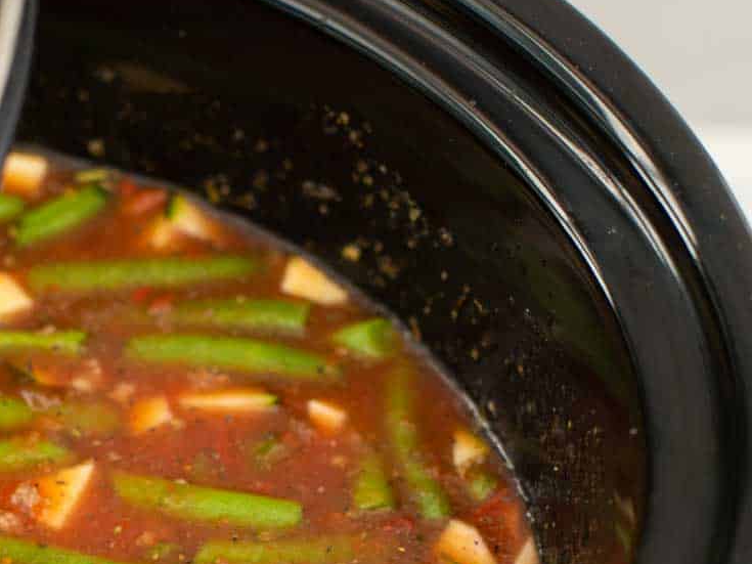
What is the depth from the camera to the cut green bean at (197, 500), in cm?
102.1
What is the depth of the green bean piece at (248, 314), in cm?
106.7
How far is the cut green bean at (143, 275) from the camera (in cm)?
107.4
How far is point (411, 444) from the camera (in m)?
1.043
